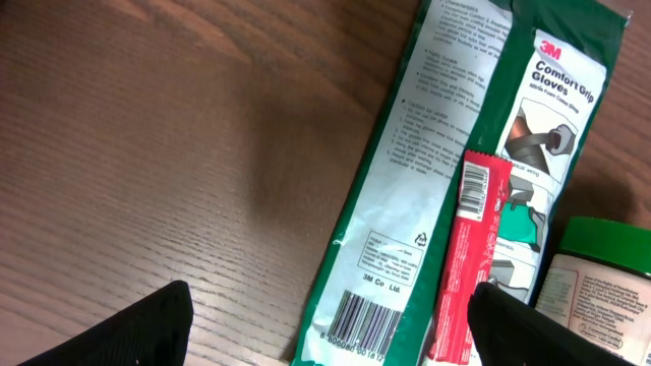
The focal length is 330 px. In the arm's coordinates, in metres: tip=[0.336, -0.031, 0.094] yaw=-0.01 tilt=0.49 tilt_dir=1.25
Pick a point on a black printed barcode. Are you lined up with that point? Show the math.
Black printed barcode: at (364, 323)
Going straight down, the gripper lands at: (297, 239)
Offset right in the image: about 0.038 m
Offset up in the image: about -0.048 m
Image right, in the arm's axes = (cos(yaw), sin(yaw)) = (cos(-0.01), sin(-0.01)) = (1.000, -0.010)
Image up, in the arm's axes = (-sin(yaw), cos(yaw)) = (0.010, 1.000)
Move = offset right * image right + offset up * image up = 0.038 * (1.000, -0.010) + (-0.048) * (0.010, 1.000) = (0.038, -0.048) m
New position = tip + move = (0.336, -0.031) + (0.038, -0.048) = (0.374, -0.079) m
Distance to move = sqrt(0.038^2 + (-0.048)^2) = 0.061 m
Lined up (within 0.02 m)? 0.061 >= 0.02, so no
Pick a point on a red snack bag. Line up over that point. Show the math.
Red snack bag: at (486, 169)
Going straight down, the gripper lands at: (297, 239)
Offset right in the image: about 0.111 m
Offset up in the image: about 0.044 m
Image right, in the arm's axes = (cos(yaw), sin(yaw)) = (cos(-0.01), sin(-0.01)) = (1.000, -0.010)
Image up, in the arm's axes = (-sin(yaw), cos(yaw)) = (0.010, 1.000)
Move = offset right * image right + offset up * image up = 0.111 * (1.000, -0.010) + 0.044 * (0.010, 1.000) = (0.111, 0.043) m
New position = tip + move = (0.336, -0.031) + (0.111, 0.043) = (0.447, 0.012) m
Distance to move = sqrt(0.111^2 + 0.043^2) = 0.119 m
Lined up before the move (within 0.02 m)? 0.119 >= 0.02, so no
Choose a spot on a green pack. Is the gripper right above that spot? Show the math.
Green pack: at (505, 71)
Going straight down, the gripper lands at: (297, 239)
Offset right in the image: about 0.123 m
Offset up in the image: about 0.104 m
Image right, in the arm's axes = (cos(yaw), sin(yaw)) = (cos(-0.01), sin(-0.01)) = (1.000, -0.010)
Image up, in the arm's axes = (-sin(yaw), cos(yaw)) = (0.010, 1.000)
Move = offset right * image right + offset up * image up = 0.123 * (1.000, -0.010) + 0.104 * (0.010, 1.000) = (0.124, 0.103) m
New position = tip + move = (0.336, -0.031) + (0.124, 0.103) = (0.460, 0.072) m
Distance to move = sqrt(0.124^2 + 0.103^2) = 0.161 m
Lined up (within 0.02 m)? 0.161 >= 0.02, so no
